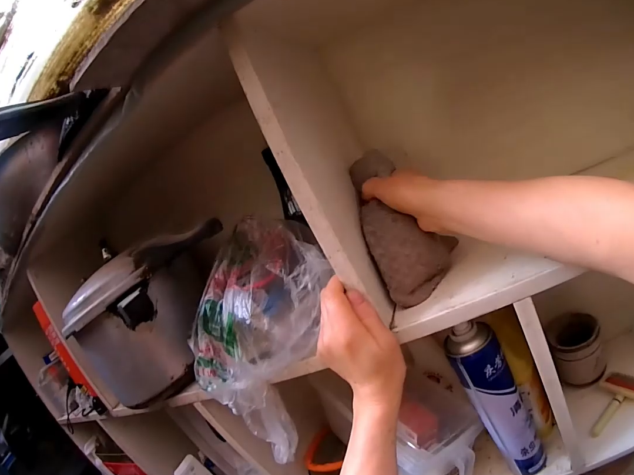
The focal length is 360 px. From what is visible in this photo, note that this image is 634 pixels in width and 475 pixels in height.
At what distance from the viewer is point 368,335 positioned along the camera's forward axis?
31.8 centimetres

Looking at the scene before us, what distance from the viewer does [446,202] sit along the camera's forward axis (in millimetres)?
317

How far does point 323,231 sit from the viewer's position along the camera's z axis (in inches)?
13.19

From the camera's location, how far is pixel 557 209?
22.2 centimetres

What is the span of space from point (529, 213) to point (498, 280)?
0.096 m

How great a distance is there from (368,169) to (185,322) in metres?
0.379

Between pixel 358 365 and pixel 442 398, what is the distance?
0.962 ft

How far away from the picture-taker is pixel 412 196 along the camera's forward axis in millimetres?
355

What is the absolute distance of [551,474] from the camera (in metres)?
0.378

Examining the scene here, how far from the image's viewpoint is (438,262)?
15.39 inches

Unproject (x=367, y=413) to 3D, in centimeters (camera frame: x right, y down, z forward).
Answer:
(4.0, 17.1, 32.3)

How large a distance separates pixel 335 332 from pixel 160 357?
1.054 ft

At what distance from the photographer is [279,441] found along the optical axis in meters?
0.411

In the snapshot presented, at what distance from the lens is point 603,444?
354 mm

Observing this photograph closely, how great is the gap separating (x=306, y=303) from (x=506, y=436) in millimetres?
315

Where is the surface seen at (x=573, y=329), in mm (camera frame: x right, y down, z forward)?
(456, 174, 523)

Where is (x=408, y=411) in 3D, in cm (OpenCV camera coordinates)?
(12.9, 27.4, 50.8)
